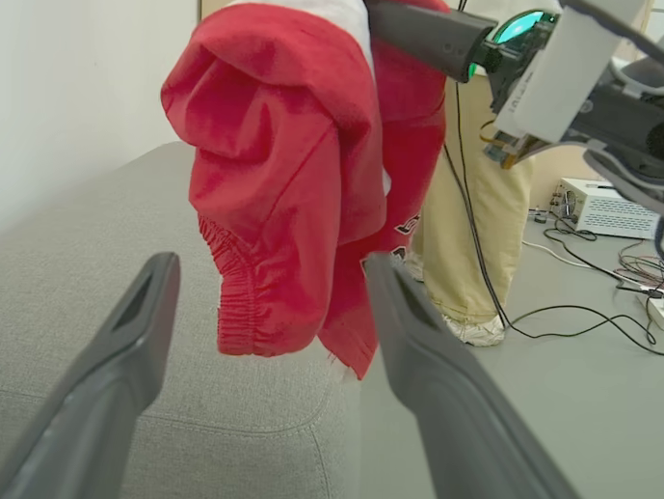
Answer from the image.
The distance from the camera to the spot at pixel (586, 266) comes out to 174.5cm.
In this image, the depth of the seat at (52, 330) is roughly 45.6cm.
From the camera's viewpoint, the closer of the white box at (604, 207) and the spot at pixel (160, 154) is the spot at pixel (160, 154).
Taking depth into account, the seat at (52, 330) and the white box at (604, 207) are 216.5cm apart.
The spot at pixel (483, 250) sits 107.3cm from the camera.
The spot at pixel (560, 326) sits deeper in the scene than the spot at pixel (209, 220), by 111.4cm.
